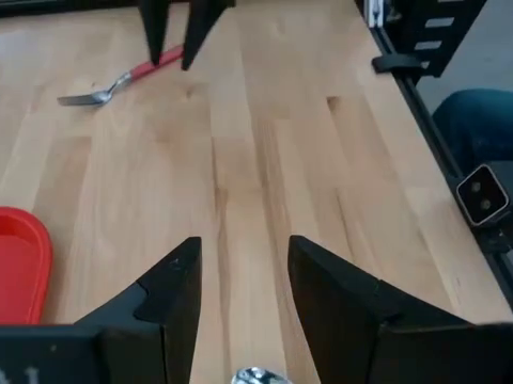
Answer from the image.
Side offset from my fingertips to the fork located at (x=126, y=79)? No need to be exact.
left by 12 cm
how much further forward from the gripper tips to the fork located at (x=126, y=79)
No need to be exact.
38 cm
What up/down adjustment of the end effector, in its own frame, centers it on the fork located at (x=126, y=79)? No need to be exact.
up by 4 cm
